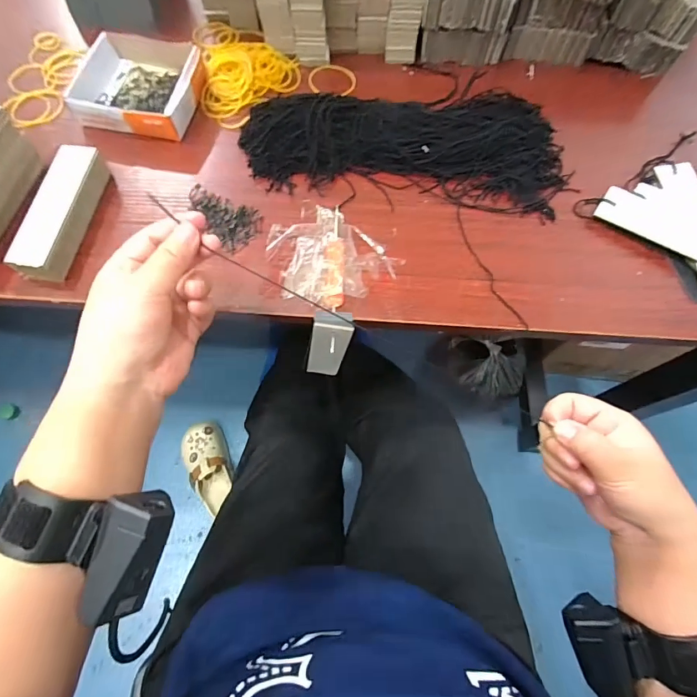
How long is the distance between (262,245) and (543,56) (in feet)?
1.310

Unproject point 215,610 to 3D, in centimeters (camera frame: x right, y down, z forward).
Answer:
(-12.9, 25.5, 37.7)

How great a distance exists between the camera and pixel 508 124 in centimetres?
39.0

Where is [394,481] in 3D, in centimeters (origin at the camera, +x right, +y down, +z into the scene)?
(5.6, 16.3, 47.7)

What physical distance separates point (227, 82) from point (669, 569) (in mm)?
580

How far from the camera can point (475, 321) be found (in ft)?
1.101

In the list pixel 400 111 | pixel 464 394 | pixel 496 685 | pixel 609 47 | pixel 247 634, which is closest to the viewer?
pixel 496 685

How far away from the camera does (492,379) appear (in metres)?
0.988

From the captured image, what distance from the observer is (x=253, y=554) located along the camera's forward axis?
17.72 inches

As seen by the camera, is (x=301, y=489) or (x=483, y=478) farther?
(x=483, y=478)

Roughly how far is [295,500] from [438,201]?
38.9 centimetres

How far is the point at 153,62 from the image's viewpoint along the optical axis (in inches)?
18.02

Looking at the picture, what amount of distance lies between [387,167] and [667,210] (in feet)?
0.861

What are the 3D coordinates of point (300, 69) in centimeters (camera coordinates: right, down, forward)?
(-5.4, -31.4, 45.8)

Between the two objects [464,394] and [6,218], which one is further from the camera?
[464,394]

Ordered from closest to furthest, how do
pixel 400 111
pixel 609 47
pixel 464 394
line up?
pixel 400 111 < pixel 609 47 < pixel 464 394

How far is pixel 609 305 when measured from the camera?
35.4 cm

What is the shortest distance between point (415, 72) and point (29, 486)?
1.735 feet

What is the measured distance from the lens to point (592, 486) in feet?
0.912

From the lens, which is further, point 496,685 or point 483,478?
point 483,478

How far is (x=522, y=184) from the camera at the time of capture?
1.265 ft

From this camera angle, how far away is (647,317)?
0.348 meters

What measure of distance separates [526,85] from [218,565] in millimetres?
668
